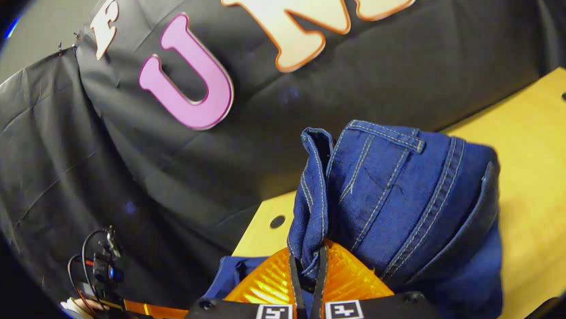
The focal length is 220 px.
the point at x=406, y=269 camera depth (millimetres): 104
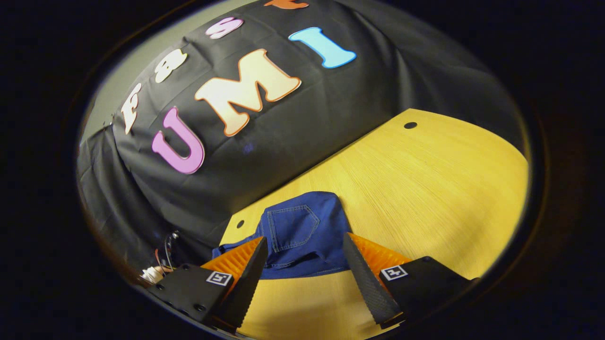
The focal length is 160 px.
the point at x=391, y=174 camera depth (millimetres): 382
